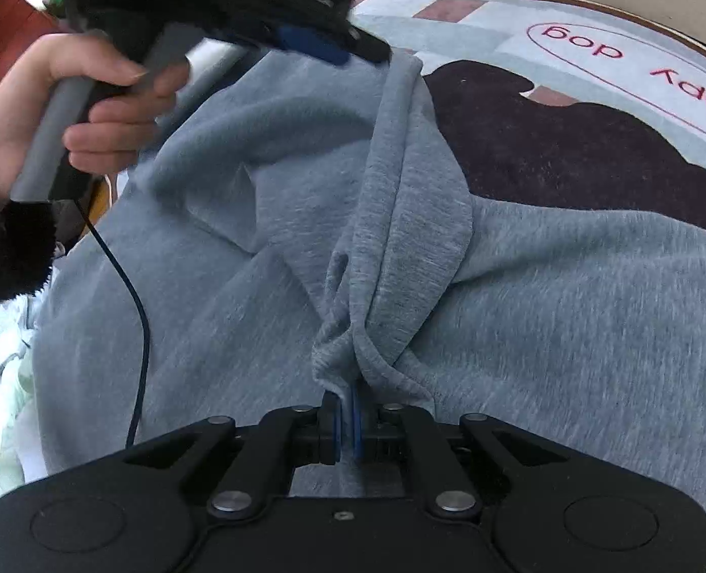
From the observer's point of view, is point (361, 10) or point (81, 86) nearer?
point (81, 86)

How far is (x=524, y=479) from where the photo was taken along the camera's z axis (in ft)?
0.196

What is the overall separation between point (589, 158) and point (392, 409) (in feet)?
0.594

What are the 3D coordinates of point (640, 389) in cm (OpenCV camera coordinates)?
(10.6, 3.5, 10.7)

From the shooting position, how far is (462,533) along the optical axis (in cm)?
4.8

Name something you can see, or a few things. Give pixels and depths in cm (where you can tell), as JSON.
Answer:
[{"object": "grey knit garment", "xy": [526, 310], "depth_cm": 13.5}, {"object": "checked mat", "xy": [628, 51]}]

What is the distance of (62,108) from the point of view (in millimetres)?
137

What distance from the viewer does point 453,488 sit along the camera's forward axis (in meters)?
0.059

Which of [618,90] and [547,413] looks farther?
[618,90]

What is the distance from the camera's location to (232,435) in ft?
0.283

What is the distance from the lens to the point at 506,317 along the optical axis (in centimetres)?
13.8

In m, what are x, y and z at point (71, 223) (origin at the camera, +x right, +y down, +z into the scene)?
(-0.527, -0.129, 0.569)

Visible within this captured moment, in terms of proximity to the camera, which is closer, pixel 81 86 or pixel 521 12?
pixel 81 86

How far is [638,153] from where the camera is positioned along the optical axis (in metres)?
0.164

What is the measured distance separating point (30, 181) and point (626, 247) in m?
0.292

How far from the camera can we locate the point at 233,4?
0.145 meters

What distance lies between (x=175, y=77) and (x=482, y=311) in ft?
0.635

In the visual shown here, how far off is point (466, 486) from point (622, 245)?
131 millimetres
